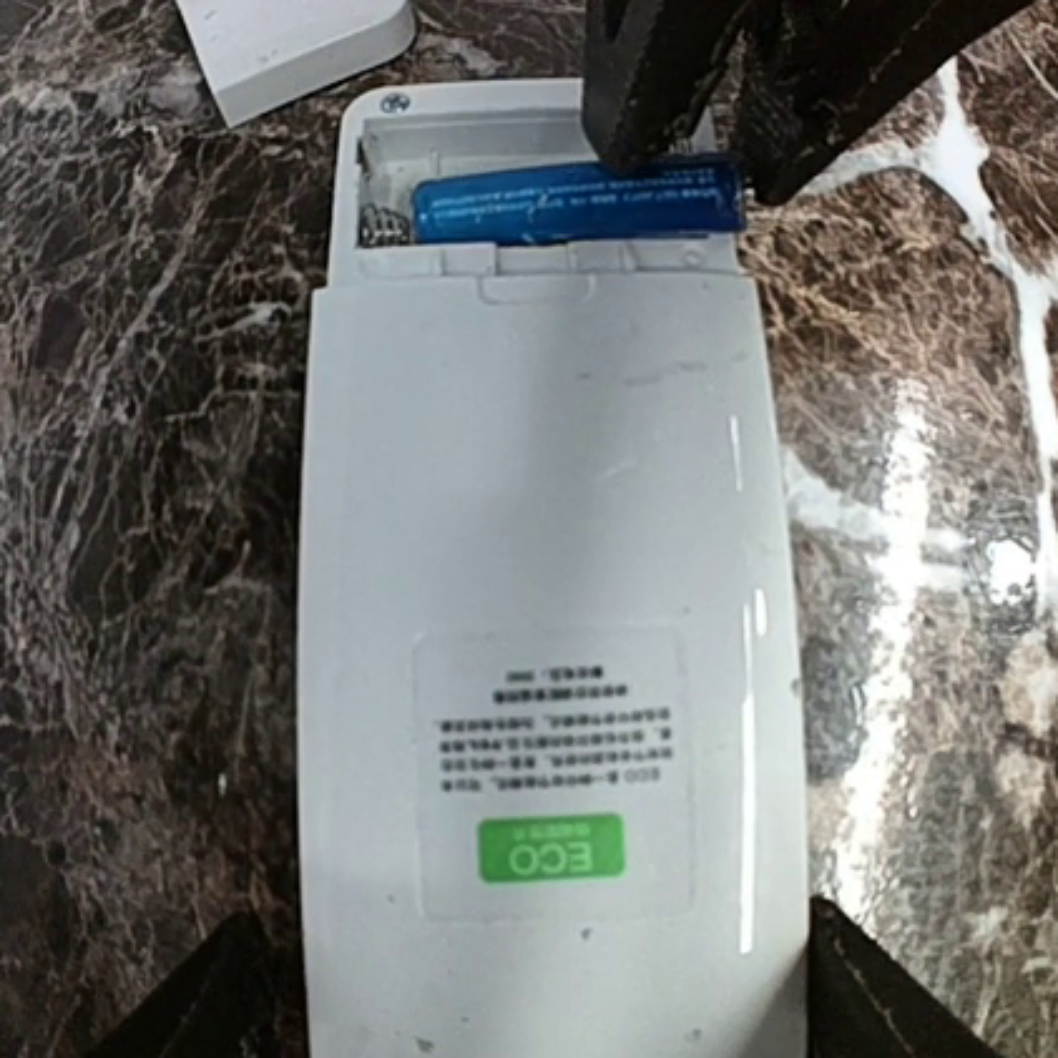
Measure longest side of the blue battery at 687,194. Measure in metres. Around 0.040 metres.
